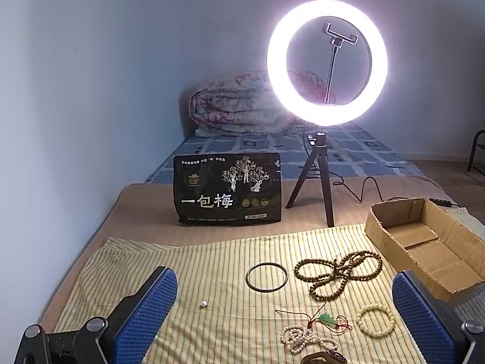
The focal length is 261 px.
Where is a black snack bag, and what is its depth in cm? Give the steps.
Location: (228, 189)
Edges: (172, 190), (281, 188)
Apparent span = √((281 - 172)² + (190 - 188)²) = 109 px
Actual span ≈ 23.9 cm
Distance from the camera = focal length · actual span / apparent span = 261 · 23.9 / 109 = 57.2 cm
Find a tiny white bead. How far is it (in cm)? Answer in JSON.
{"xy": [204, 304], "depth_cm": 36.2}
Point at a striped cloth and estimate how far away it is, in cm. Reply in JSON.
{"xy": [206, 361], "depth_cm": 28.1}
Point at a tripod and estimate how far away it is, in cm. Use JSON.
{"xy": [321, 157], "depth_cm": 55.0}
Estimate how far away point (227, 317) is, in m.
0.348
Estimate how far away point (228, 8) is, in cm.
135.0
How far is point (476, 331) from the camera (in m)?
0.057
